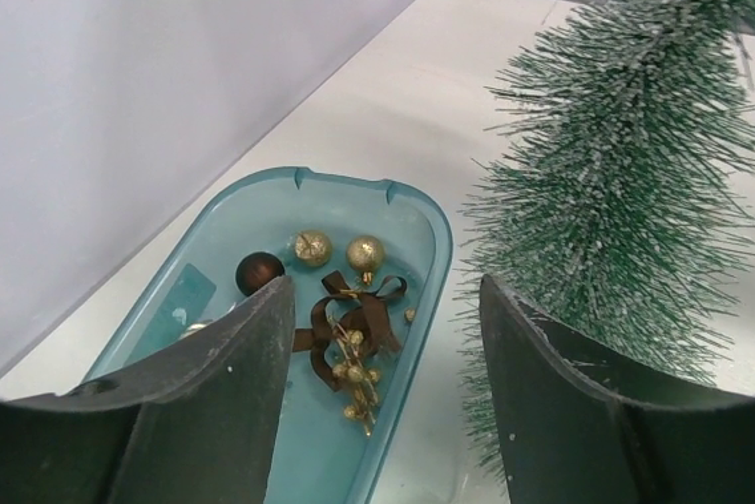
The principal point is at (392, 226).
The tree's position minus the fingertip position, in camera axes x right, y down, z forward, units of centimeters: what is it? [8.4, -2.1, 4.9]
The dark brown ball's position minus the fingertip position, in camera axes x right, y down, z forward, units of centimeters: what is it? [-12.6, 2.3, 35.1]
